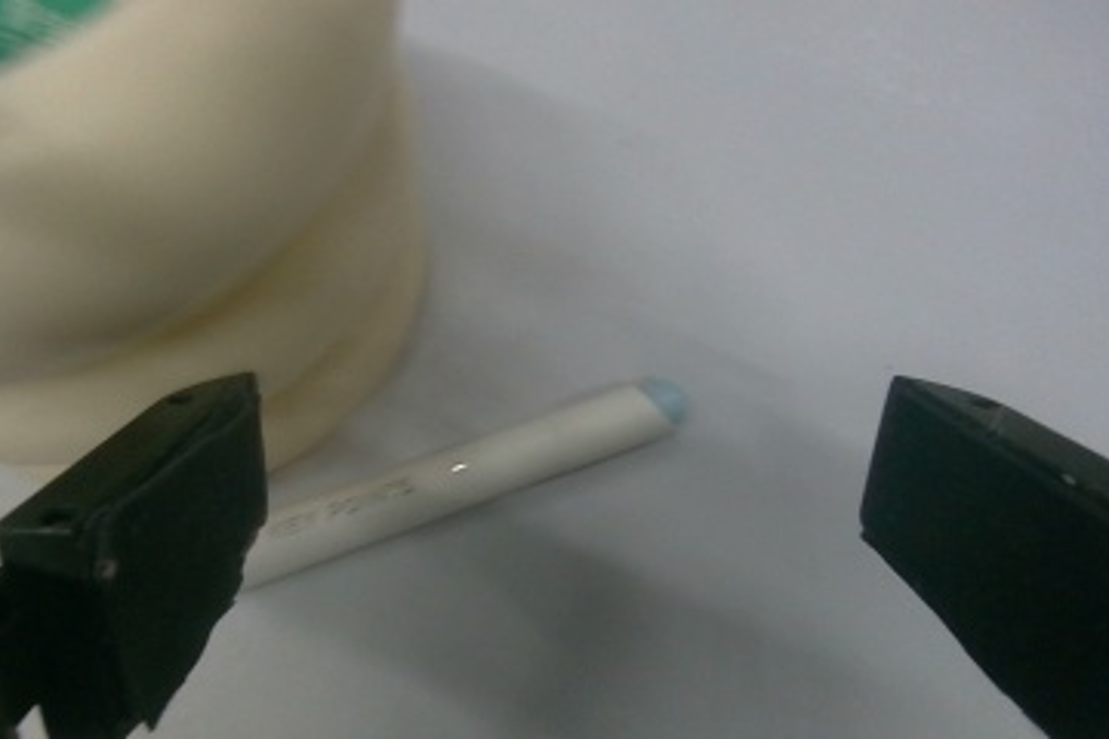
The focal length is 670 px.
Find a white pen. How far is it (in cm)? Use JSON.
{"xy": [460, 472], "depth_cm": 13.2}
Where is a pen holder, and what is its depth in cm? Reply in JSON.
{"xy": [134, 217], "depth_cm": 6.0}
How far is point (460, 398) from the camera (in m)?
0.148
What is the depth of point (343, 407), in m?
0.130
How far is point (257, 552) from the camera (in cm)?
12.6
